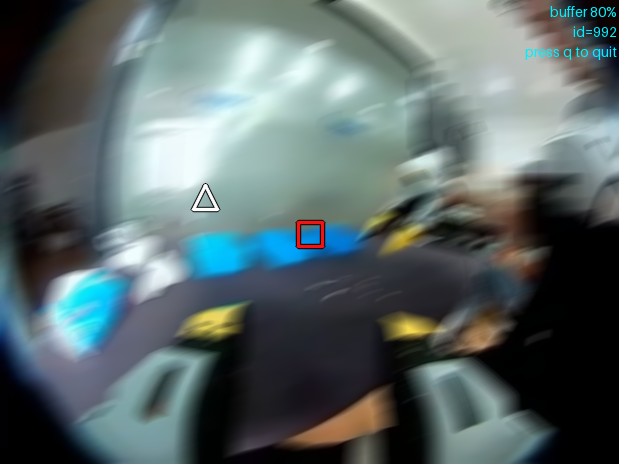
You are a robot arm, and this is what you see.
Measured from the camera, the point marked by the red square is 677 millimetres away.
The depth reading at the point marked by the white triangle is 664 millimetres.
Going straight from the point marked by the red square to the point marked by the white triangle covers 406 millimetres.
